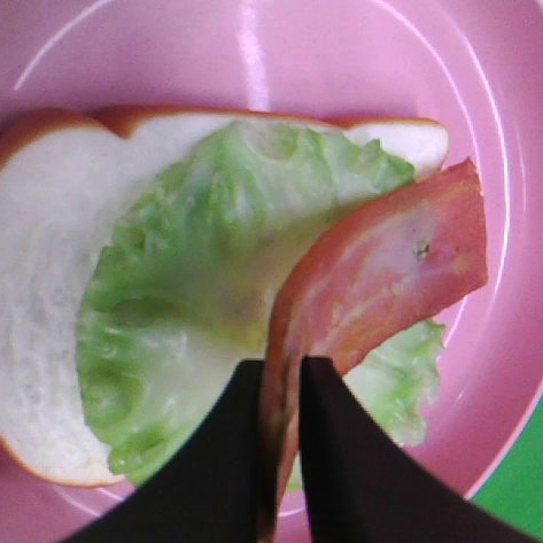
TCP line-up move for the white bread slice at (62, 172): Left by 0.048 metres, then up by 0.044 metres.
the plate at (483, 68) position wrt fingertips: Right by 0.066 metres, then up by 0.062 metres, then forward by 0.090 metres.
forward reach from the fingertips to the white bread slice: 0.023 metres.
